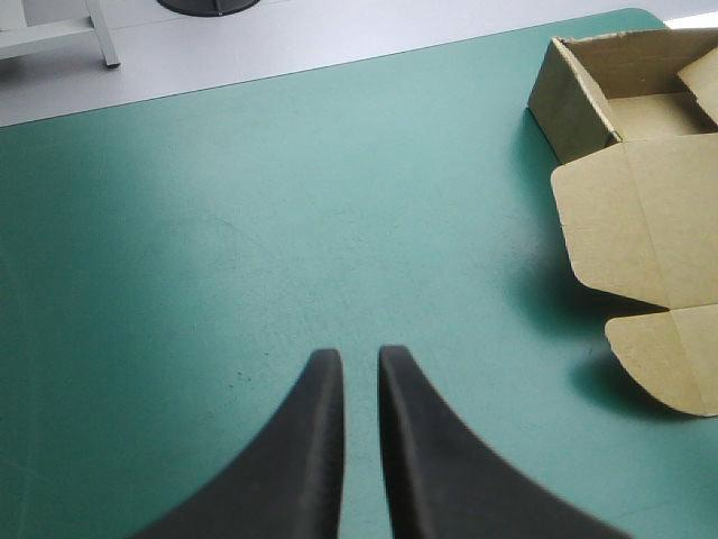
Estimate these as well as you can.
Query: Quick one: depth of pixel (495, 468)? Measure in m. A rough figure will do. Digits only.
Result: 0.07
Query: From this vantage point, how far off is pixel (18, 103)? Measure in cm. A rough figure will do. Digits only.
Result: 172
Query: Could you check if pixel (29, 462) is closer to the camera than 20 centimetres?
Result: nope
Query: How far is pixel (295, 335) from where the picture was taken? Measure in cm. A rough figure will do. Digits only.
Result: 53
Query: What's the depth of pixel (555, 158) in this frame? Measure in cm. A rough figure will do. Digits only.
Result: 70
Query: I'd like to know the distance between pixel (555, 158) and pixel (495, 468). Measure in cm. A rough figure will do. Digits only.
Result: 68
